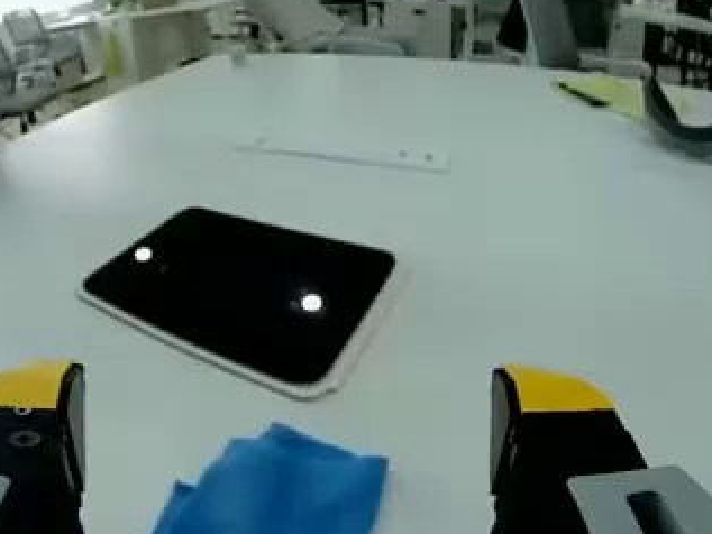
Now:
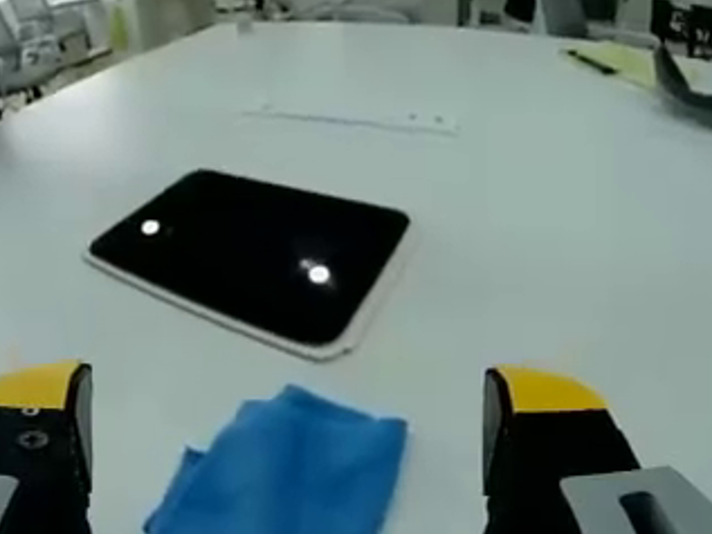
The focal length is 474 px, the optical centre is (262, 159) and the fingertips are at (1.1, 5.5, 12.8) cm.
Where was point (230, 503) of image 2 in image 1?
out of view
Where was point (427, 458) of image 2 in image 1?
[409, 493]
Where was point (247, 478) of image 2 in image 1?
[234, 511]
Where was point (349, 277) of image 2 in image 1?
[336, 316]
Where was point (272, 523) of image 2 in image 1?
out of view
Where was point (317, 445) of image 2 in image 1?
[302, 481]
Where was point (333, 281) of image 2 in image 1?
[324, 311]
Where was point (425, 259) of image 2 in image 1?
[413, 295]
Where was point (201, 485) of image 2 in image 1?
[190, 517]
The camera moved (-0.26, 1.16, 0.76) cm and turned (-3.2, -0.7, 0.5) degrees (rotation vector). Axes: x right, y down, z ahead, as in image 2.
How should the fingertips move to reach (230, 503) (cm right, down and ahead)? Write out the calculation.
Same point in image 1: out of view, so can't triangulate
Depth ≈ 16.5 cm
Right of the camera ≈ -1.4 cm
Down from the camera ≈ 14.9 cm
From the fingertips = (right, down, depth) − fingertips = (-1.4, 14.9, 16.5) − (1.1, 5.5, 12.8) = (-2.5, 9.4, 3.7) cm
Would the fingertips close on that exact spot? no
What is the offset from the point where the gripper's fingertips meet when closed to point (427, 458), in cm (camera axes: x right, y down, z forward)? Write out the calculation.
Same point in image 1: (409, 493)
Lens distortion: too large to triangulate
Depth ≈ 18.9 cm
Right of the camera ≈ 8.1 cm
Down from the camera ≈ 14.7 cm
From the fingertips = (right, down, depth) − fingertips = (8.1, 14.7, 18.9) − (1.1, 5.5, 12.8) = (7.0, 9.2, 6.1) cm
Would the fingertips close on that exact spot? no
